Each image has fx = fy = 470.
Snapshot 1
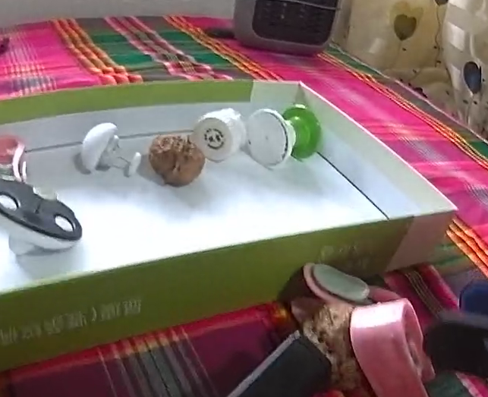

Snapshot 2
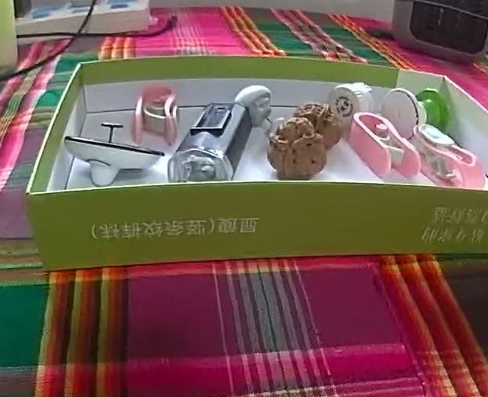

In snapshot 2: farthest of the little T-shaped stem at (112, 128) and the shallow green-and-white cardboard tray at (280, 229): The little T-shaped stem.
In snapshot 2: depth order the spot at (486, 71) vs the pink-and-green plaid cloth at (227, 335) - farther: The spot at (486, 71).
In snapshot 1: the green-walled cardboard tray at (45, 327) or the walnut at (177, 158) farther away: The walnut.
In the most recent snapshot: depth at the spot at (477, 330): 6.4 in.
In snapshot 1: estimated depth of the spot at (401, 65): 31.3 in.
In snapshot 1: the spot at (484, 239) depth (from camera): 10.8 in.
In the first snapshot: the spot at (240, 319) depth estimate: 6.9 in.
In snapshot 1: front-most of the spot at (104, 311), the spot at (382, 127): The spot at (104, 311).
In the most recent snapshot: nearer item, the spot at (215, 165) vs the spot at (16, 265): The spot at (16, 265).
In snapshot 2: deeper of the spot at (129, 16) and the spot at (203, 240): The spot at (129, 16).
